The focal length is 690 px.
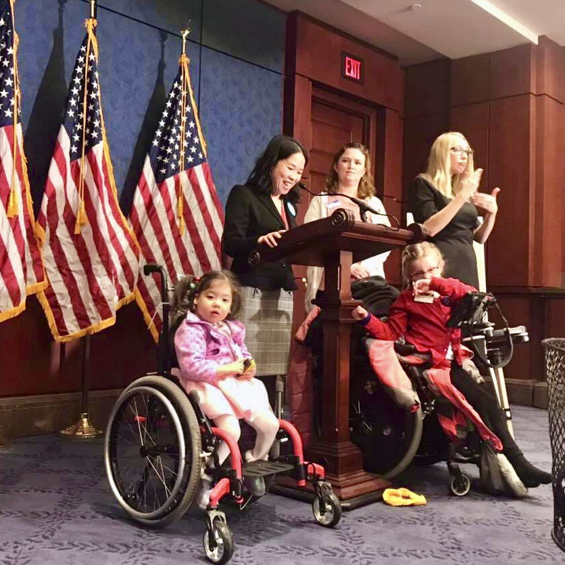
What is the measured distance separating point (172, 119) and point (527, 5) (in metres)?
2.72

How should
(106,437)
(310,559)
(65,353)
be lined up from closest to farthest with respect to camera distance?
(310,559), (106,437), (65,353)

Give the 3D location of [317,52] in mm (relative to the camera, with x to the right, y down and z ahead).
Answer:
(266, -1762, 5255)

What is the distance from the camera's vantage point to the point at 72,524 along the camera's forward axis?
7.06ft

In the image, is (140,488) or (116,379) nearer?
(140,488)

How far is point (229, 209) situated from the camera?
8.93 feet

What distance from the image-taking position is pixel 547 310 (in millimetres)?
5364

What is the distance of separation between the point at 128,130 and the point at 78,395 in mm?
1561

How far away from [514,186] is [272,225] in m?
3.32

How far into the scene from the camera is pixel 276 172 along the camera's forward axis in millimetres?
2754

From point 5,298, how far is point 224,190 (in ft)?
6.15

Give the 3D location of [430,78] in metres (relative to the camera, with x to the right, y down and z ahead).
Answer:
(1.29, -1.78, 6.01)

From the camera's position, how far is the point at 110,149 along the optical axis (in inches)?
157

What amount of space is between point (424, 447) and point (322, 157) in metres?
3.22

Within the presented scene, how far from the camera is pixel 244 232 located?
2.69 m

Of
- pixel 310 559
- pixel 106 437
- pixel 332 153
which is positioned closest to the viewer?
pixel 310 559

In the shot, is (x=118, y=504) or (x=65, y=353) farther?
(x=65, y=353)

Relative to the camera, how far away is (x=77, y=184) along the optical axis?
3544 millimetres

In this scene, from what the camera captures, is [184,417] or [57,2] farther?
[57,2]

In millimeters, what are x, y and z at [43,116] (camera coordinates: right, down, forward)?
(-1275, -885, 3650)

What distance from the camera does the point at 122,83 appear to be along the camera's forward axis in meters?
4.04

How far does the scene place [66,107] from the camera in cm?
354

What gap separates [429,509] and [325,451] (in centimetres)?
42
